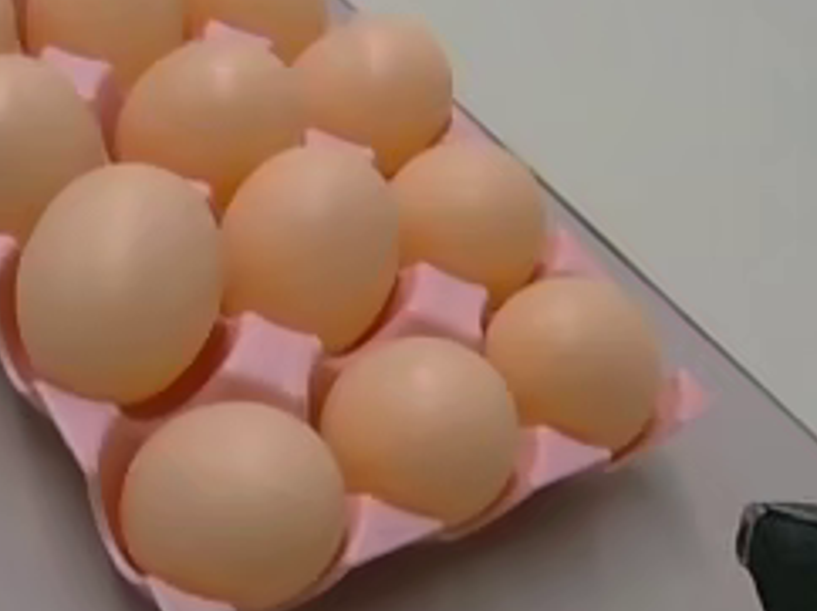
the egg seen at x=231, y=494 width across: 42 mm.
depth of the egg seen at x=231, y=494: 242 mm.
